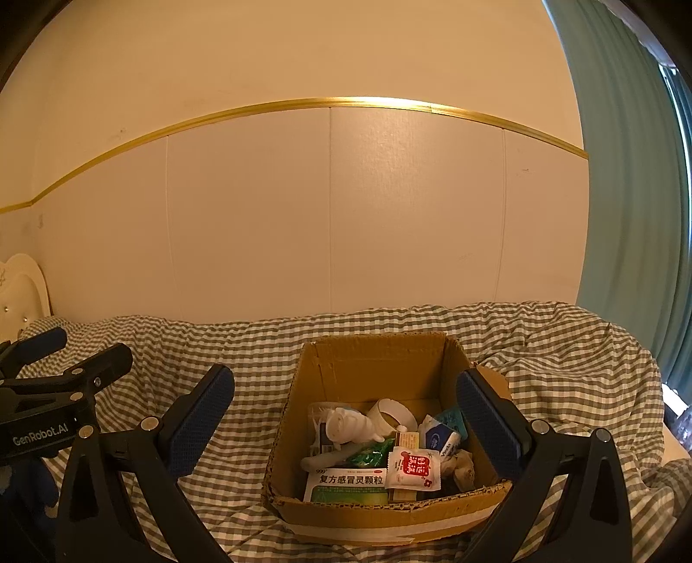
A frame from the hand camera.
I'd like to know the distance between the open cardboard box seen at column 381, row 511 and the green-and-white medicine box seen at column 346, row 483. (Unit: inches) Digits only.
3.7

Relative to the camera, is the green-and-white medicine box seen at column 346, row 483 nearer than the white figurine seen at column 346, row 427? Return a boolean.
True

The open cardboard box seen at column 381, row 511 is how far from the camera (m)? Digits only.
0.150

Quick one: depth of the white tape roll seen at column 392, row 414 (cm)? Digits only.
36.5

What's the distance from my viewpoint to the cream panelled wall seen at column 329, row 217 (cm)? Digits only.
51.6

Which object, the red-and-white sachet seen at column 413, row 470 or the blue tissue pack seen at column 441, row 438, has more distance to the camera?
blue tissue pack

